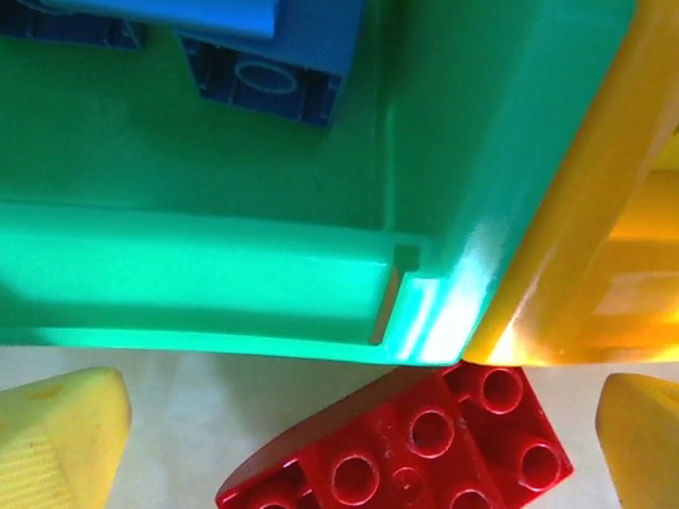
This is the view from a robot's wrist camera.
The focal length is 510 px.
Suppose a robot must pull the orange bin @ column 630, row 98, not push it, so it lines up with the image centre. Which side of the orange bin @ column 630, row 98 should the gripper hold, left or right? Left.
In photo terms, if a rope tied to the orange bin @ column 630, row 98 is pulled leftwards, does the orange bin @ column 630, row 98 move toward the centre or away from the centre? Toward the centre.
